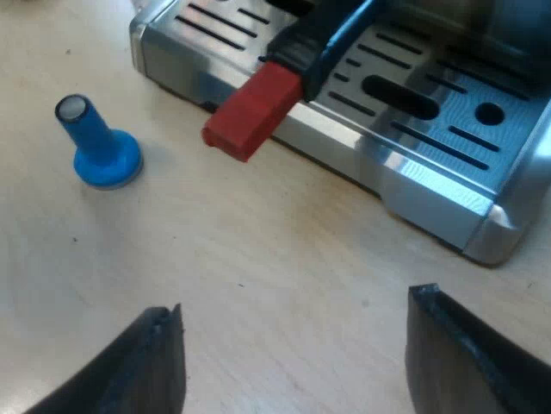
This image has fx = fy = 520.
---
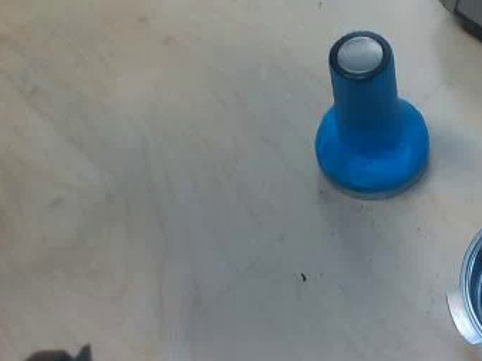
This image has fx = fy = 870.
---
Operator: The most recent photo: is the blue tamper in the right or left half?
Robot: Right
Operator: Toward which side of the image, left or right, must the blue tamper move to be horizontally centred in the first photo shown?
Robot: Right
